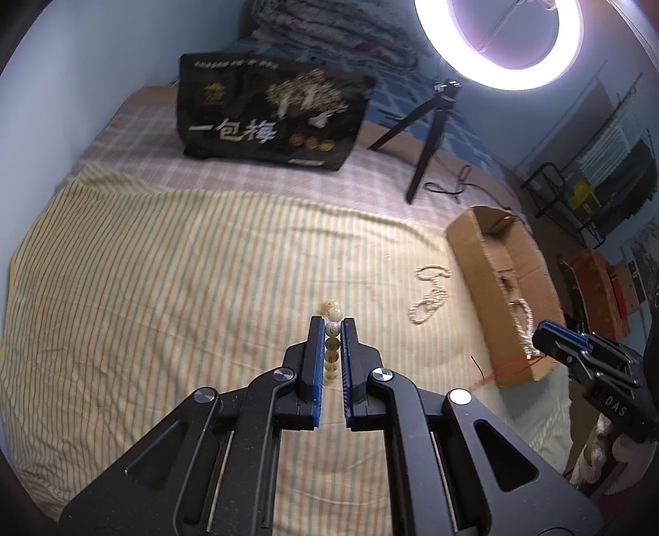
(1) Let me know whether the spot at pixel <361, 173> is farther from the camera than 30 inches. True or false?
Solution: False.
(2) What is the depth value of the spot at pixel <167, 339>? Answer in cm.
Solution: 18.2 centimetres.
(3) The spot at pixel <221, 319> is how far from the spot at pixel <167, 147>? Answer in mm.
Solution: 264 millimetres.
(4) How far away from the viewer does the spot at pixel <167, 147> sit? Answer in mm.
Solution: 283 millimetres.
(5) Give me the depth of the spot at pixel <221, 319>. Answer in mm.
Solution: 209 millimetres.
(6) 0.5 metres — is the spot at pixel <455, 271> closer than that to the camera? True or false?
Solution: True.
